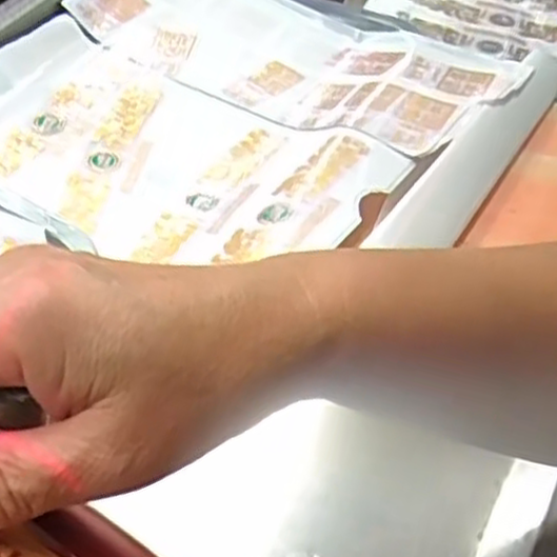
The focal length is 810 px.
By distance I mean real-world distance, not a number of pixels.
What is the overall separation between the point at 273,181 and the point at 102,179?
0.11 metres

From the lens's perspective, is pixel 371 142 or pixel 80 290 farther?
pixel 371 142

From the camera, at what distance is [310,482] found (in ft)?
1.23

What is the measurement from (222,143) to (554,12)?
1.274ft

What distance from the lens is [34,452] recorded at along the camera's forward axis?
0.19m

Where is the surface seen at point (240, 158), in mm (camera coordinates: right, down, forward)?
(-26, -79, 538)

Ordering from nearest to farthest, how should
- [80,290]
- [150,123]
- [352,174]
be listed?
[80,290], [352,174], [150,123]

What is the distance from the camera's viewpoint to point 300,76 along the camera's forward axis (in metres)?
0.60

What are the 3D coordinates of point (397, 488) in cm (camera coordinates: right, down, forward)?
(5.4, 9.8, 38.0)

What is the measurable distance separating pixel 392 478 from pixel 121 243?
8.12 inches

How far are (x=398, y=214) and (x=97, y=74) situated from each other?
0.864 ft

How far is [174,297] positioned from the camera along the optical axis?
206 mm

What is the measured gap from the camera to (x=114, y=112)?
0.57 metres

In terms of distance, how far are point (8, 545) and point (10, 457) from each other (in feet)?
0.09

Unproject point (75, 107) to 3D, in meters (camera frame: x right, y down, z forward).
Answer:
(-0.144, -0.120, 0.564)

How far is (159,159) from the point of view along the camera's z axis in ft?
1.76

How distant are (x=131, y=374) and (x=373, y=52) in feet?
1.58

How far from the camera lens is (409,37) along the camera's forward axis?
24.23 inches

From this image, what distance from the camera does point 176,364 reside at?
197 millimetres

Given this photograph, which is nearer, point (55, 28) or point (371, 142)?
point (371, 142)

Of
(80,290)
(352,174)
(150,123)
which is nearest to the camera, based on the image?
(80,290)

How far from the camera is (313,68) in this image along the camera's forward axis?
0.61 meters

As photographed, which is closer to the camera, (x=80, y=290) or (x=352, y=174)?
(x=80, y=290)
